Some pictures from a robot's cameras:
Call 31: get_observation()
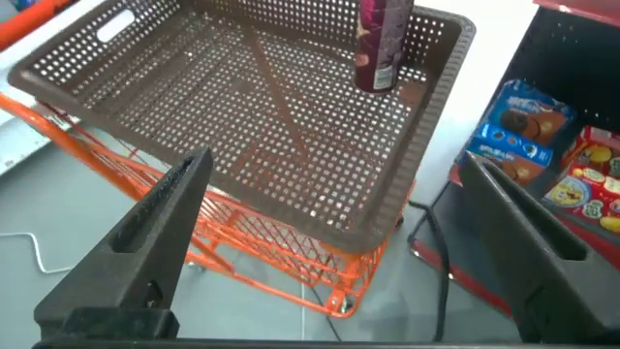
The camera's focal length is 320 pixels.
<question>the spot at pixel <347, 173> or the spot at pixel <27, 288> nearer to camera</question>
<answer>The closer one is the spot at pixel <347, 173>.</answer>
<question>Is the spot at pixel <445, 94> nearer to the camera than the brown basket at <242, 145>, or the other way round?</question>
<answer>the spot at pixel <445, 94></answer>
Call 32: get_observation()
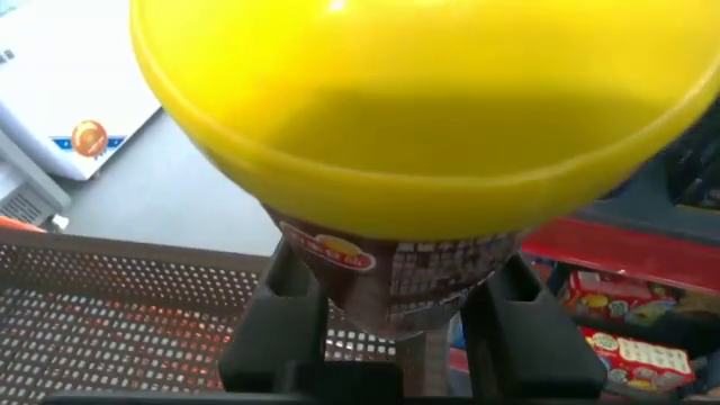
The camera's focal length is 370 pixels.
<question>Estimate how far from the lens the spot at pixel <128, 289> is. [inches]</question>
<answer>16.2 inches or so.</answer>
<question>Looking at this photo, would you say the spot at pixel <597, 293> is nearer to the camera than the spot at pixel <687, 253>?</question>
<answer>No.</answer>
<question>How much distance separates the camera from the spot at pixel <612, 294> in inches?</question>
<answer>The spot at pixel <612, 294> sits about 24.5 inches away.</answer>
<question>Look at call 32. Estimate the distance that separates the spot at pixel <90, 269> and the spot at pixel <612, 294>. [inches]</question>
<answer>Straight line: 30.1 inches.</answer>
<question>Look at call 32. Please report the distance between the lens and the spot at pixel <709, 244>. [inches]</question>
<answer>11.6 inches from the camera.</answer>
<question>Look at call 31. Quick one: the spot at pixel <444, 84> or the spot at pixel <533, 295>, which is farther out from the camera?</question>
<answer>The spot at pixel <444, 84>, it's more distant.</answer>
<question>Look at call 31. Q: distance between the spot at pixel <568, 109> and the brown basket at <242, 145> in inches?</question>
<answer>Approximately 27.0 inches.</answer>
